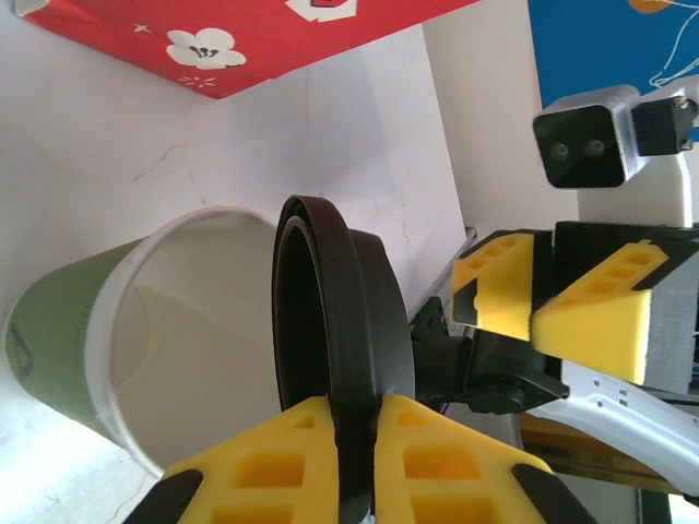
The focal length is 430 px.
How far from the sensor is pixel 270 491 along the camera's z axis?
5.9 cm

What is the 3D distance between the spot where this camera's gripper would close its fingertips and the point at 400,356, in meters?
0.017

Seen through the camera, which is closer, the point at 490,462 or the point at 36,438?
the point at 490,462

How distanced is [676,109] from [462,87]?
1.582 ft

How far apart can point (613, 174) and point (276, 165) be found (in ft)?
0.704

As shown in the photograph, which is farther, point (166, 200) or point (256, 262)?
point (166, 200)

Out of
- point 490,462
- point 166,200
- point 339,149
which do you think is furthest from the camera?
point 339,149

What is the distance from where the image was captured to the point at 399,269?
467 mm

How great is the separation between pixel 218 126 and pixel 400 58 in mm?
312

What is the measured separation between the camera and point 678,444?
380 mm

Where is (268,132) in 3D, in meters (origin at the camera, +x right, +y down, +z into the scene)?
(-0.059, -0.093, 0.311)

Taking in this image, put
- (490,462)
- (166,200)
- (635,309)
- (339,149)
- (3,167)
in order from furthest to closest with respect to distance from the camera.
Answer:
(339,149) → (166,200) → (3,167) → (635,309) → (490,462)

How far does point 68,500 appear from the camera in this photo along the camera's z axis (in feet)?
0.620

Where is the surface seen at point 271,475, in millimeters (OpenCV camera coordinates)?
(-13, 36, 71)

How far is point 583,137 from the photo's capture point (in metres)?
0.199

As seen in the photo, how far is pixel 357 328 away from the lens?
83 millimetres

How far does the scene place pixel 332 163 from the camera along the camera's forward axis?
14.85 inches

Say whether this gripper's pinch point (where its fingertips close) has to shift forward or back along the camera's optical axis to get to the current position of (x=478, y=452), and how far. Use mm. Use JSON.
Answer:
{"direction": "back", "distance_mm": 26}

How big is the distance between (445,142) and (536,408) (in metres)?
0.381

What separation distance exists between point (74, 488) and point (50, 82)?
185 millimetres

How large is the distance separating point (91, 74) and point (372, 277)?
0.197 meters

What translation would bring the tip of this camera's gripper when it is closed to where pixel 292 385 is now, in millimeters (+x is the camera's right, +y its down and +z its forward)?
(-22, 9, 59)

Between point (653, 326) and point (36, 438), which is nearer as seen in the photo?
point (653, 326)

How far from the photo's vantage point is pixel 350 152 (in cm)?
40.1

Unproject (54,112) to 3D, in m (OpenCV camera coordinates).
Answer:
(-0.136, -0.068, 0.195)

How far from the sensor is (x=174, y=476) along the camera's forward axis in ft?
0.202

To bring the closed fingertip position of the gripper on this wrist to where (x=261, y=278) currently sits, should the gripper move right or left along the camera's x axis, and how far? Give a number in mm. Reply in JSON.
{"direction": "left", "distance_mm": 41}
